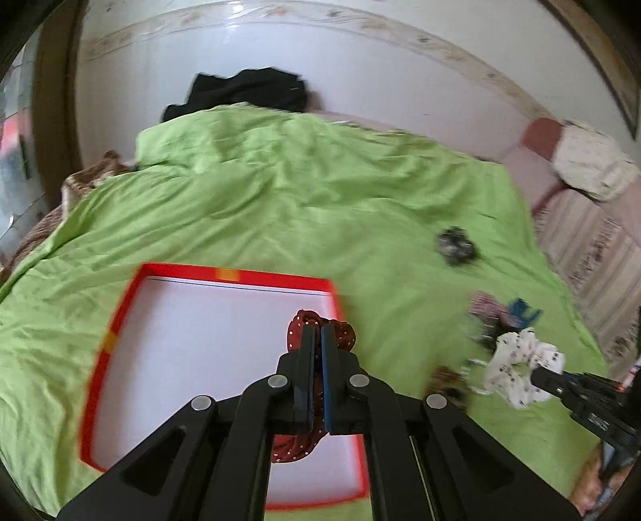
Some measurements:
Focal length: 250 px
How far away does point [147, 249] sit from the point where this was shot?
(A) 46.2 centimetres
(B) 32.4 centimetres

B

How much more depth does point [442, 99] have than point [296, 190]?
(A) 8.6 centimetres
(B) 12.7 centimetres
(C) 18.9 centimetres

B

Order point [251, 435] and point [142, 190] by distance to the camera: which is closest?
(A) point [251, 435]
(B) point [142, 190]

A

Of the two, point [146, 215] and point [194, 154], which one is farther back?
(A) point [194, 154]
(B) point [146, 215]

A

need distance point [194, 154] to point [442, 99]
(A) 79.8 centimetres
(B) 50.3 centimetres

A

